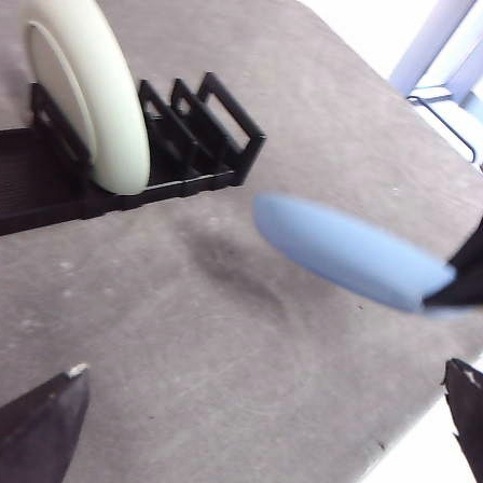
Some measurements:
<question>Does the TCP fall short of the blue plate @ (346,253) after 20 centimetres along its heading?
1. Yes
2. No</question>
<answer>1</answer>
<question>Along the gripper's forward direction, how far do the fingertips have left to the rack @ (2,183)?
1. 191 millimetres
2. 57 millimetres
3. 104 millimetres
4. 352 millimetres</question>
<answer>4</answer>
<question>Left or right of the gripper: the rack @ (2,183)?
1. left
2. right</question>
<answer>1</answer>
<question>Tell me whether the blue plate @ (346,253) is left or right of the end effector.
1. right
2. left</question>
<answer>1</answer>
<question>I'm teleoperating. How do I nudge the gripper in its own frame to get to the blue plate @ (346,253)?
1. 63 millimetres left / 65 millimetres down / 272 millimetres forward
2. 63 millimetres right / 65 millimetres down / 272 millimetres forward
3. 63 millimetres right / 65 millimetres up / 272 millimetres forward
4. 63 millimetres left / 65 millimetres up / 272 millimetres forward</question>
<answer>2</answer>
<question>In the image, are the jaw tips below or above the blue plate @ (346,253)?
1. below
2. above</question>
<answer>1</answer>
